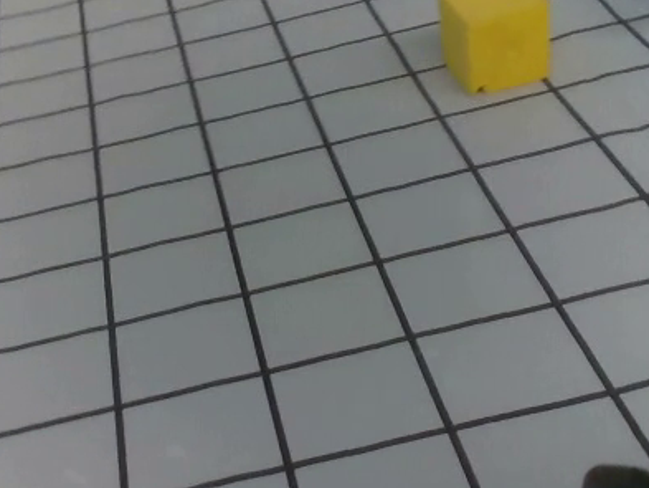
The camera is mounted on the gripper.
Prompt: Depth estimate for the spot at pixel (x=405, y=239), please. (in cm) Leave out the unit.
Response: 36.5

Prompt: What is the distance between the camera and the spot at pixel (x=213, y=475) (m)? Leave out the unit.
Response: 0.289

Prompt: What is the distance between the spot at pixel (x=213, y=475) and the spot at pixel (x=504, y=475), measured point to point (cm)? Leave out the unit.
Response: 8.3

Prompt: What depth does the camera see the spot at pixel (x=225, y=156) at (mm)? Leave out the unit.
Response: 423

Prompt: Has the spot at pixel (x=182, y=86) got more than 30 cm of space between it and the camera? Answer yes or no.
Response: Yes.

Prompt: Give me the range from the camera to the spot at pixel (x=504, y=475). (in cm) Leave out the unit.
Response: 27.9

